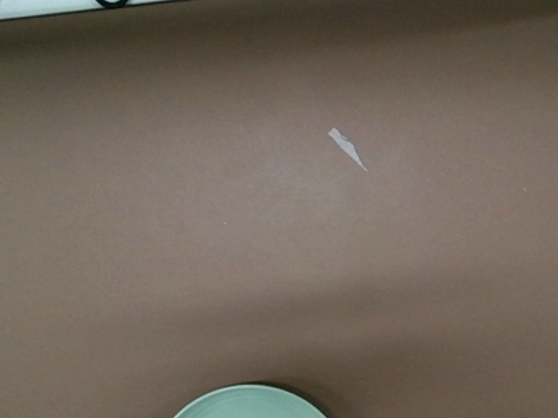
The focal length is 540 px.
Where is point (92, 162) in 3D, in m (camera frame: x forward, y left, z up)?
(0.555, 0.184, 0.045)

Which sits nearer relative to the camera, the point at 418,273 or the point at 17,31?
the point at 418,273

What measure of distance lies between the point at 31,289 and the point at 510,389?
0.492m

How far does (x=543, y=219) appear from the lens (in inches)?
20.61

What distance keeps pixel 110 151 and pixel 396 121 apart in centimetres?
28.8

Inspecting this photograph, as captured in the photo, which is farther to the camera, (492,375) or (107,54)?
(107,54)

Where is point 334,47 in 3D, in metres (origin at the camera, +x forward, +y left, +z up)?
(0.546, -0.057, 0.162)

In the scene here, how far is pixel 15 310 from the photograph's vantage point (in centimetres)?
55.2

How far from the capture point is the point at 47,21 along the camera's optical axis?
1.852ft

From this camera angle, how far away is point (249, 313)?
0.538 m

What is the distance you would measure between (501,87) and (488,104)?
0.88 inches

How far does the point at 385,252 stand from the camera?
0.532 m

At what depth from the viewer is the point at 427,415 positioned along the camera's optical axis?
0.521 metres

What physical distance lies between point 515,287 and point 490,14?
0.279m

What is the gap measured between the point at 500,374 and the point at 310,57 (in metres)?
0.374

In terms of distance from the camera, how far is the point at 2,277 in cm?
55.5

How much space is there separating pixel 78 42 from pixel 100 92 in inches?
2.14

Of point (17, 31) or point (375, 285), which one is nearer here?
point (375, 285)

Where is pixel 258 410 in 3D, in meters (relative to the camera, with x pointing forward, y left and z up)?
(0.523, 0.020, -0.199)

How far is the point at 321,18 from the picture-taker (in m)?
0.548

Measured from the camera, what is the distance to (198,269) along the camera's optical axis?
0.543 meters
